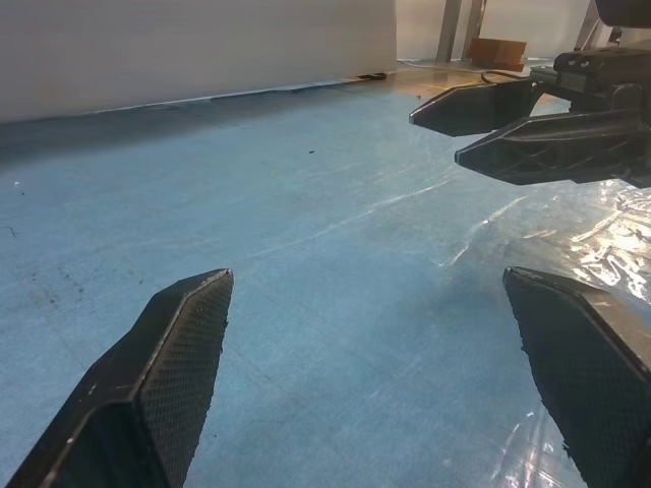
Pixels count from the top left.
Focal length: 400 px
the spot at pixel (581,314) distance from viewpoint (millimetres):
74
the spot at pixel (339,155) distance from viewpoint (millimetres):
387
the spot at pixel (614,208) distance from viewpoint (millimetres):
304
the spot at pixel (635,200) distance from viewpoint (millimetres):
320
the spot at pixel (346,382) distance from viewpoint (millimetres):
156
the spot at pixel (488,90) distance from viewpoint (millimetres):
222
